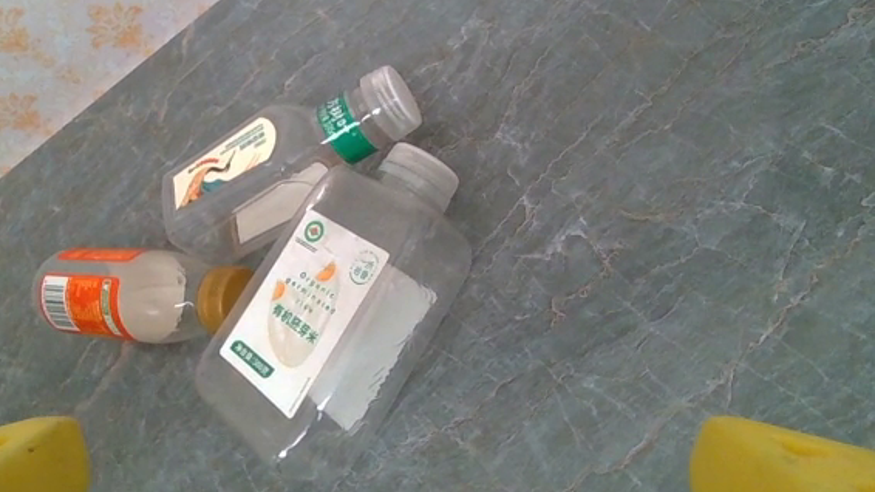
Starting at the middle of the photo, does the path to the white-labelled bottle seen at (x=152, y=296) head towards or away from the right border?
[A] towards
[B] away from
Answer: B
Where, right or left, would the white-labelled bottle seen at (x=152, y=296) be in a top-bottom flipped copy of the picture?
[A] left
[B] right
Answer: A
